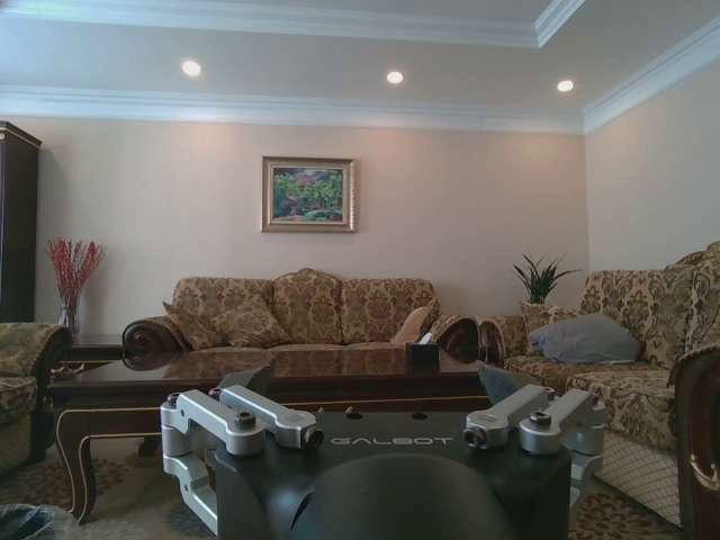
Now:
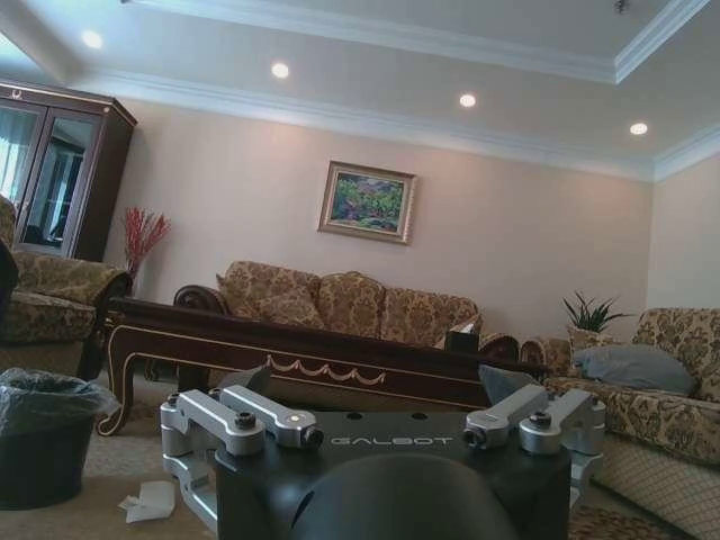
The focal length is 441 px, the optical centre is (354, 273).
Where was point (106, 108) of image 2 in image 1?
[1, 135]
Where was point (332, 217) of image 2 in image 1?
[274, 216]
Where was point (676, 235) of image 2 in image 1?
[610, 186]
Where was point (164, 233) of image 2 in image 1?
[98, 260]
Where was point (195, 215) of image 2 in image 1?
[128, 235]
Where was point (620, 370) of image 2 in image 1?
[573, 348]
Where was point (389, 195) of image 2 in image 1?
[329, 183]
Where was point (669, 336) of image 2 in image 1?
[614, 300]
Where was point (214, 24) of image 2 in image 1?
[106, 28]
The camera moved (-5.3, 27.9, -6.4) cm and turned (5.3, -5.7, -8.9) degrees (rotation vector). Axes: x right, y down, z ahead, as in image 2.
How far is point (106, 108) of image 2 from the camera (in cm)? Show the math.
In image 1: (1, 135)
Lens distortion: small
Without the rotation = (1, 135) rotated by (-5.3, 5.7, 8.9) degrees = (96, 142)
Disparity in y = 142 - 108 = 34 px
Pixels from centre = 142 - 273 = -131 px
Depth = (focal length * move down - pixels from centre * move ahead) / disparity = (441 * 27.9 - (-131) * (-6.4)) / 34 = (12303.9 - 838.4) / 34 = 11465.5 / 34 = 337.2 cm
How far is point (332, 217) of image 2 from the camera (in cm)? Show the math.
In image 1: (274, 216)
Lens distortion: small
Without the rotation = (274, 216) rotated by (-5.3, 5.7, 8.9) degrees = (325, 249)
Disparity in y = 249 - 217 = 32 px
Pixels from centre = 249 - 273 = -24 px
Depth = (focal length * move down - pixels from centre * move ahead) / disparity = (441 * 27.9 - (-24) * (-6.4)) / 32 = (12303.9 - 153.6) / 32 = 12150.3 / 32 = 379.7 cm
